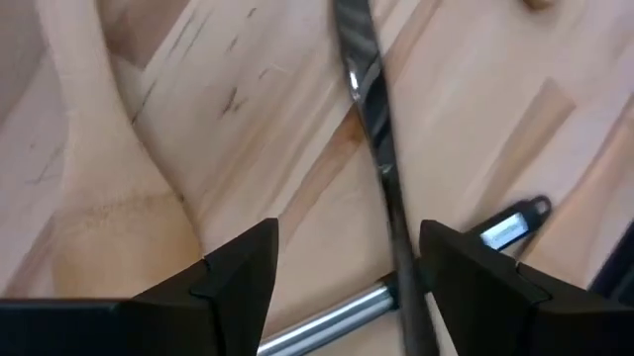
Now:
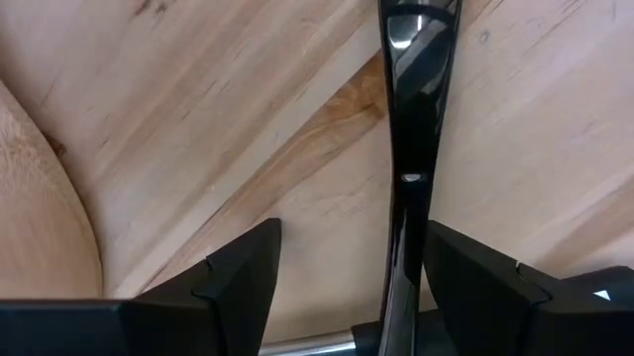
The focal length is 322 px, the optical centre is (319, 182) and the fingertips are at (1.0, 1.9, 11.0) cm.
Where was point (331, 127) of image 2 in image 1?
[334, 153]
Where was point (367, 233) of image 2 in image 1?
[369, 214]
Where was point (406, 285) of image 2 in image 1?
[403, 242]
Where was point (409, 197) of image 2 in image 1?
[388, 183]
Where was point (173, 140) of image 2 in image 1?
[246, 181]
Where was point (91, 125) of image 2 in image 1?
[197, 182]
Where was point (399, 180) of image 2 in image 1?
[381, 174]
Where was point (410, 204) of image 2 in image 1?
[390, 187]
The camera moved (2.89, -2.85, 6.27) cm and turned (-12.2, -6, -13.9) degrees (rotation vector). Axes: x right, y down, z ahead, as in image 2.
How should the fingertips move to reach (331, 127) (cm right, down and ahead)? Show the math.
Match in image 1: (334, 153)
Lens distortion: small
Without the rotation = (334, 153) rotated by (12.2, 6, 13.9) degrees = (385, 90)
Parallax in x = 385 - 331 = 54 px
Pixels from centre = 385 - 319 = 66 px
Depth = (focal length · move right - pixels from centre · move ahead) / parallax = (322 · 2.89 - 66 · 6.27) / 54 = (930.58 - 413.82) / 54 = 516.76 / 54 = 9.6 cm
Right of the camera = (x - centre x) · depth / focal length = (331 - 319) · 9.6 / 322 = 0.4 cm
Down from the camera = (y - centre y) · depth / focal length = (127 - 182) · 9.6 / 322 = -1.6 cm
From the fingertips = (right, down, depth) - fingertips = (0.4, -1.6, 9.6) - (1.0, 1.9, 11.0) = (-0.6, -3.5, -1.4) cm
Would closing now pinch that exact spot? no
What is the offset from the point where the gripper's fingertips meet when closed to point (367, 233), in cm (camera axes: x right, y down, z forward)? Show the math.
Match in image 1: (369, 214)
Lens distortion: small
Without the rotation = (369, 214) rotated by (12.2, 6, 13.9) degrees = (403, 161)
Parallax in y = 161 - 233 = -72 px
Pixels from centre = 161 - 182 = -21 px
Depth = (focal length · move down - pixels from centre · move ahead) / parallax = (322 · (-2.85) - (-21) · 6.27) / (-72) = (-917.7 - (-131.67)) / (-72) = -786.03 / (-72) = 10.9 cm
Right of the camera = (x - centre x) · depth / focal length = (367 - 319) · 10.9 / 322 = 1.6 cm
Down from the camera = (y - centre y) · depth / focal length = (233 - 182) · 10.9 / 322 = 1.7 cm
From the fingertips = (right, down, depth) - fingertips = (1.6, 1.7, 10.9) - (1.0, 1.9, 11.0) = (0.6, -0.2, -0.1) cm
Would closing now pinch that exact spot? yes
